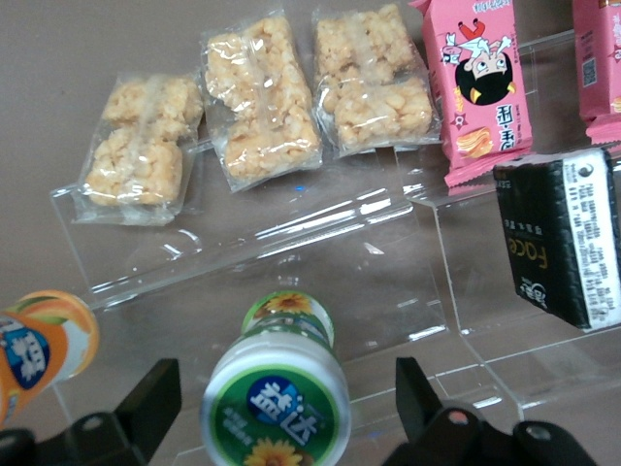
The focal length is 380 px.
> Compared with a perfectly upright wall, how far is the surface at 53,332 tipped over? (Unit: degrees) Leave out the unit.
3
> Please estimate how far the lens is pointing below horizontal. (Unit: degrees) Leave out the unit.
84
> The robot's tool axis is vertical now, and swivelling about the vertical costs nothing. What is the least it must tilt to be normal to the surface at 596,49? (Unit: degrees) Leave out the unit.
85
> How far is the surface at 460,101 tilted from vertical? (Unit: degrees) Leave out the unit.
86
